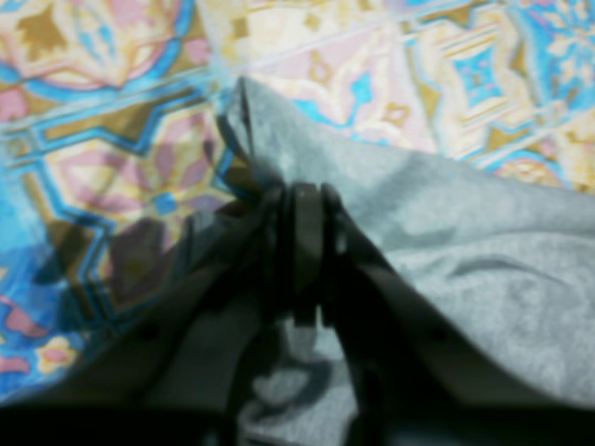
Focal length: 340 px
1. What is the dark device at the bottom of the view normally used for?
It is a gripper, used for grasping and moving things.
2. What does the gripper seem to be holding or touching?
A piece of fabric
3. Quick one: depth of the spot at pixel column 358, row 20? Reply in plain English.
The camera is 16.6 centimetres from the spot at pixel column 358, row 20.
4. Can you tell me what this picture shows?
A dark gripper reaches down to a crumpled grey-blue cloth lying on a colourful surface with an ornate pattern.
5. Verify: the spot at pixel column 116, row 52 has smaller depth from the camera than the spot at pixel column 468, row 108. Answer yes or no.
Yes
